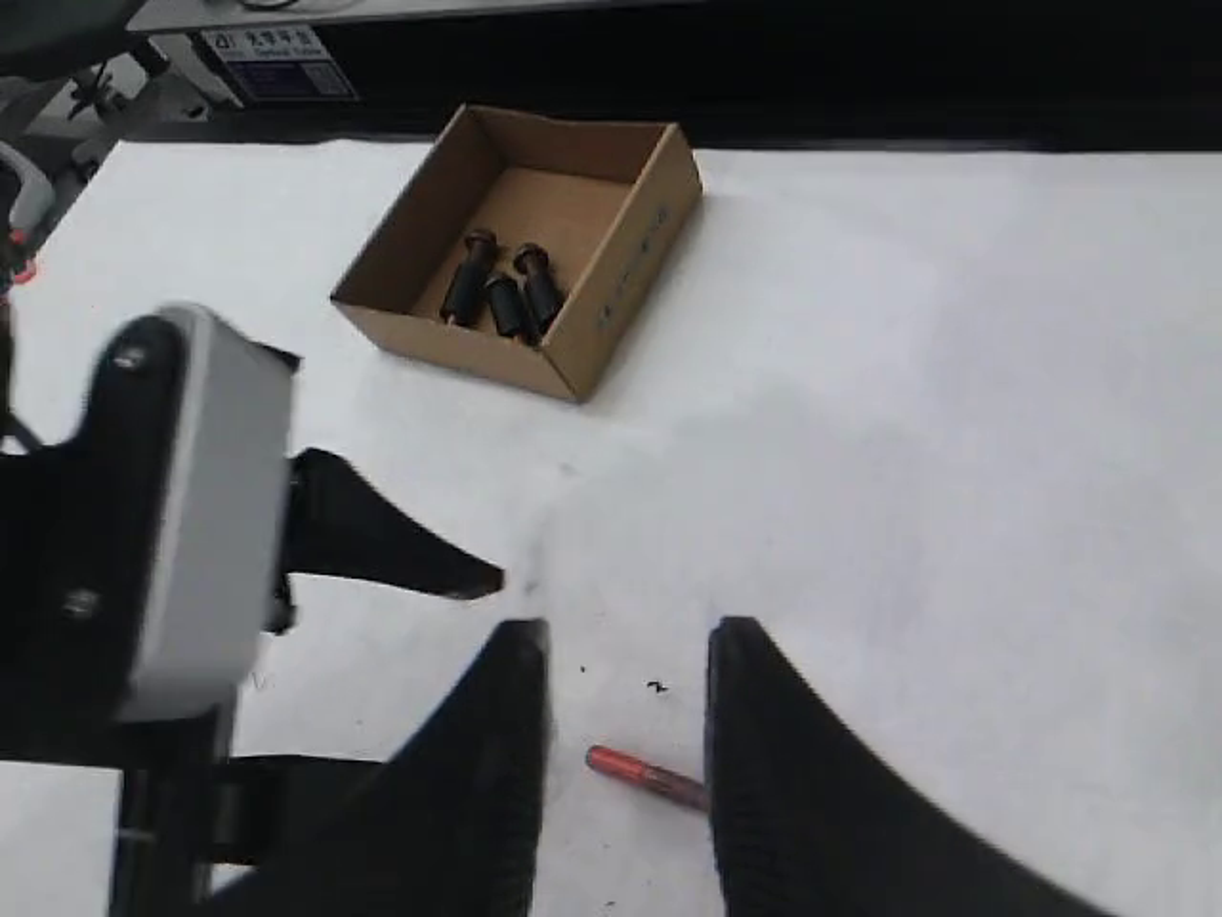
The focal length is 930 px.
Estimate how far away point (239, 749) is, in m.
0.444
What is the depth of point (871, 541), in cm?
39.2
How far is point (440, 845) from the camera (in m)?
0.067
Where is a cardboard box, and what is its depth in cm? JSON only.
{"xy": [631, 258], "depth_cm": 48.1}
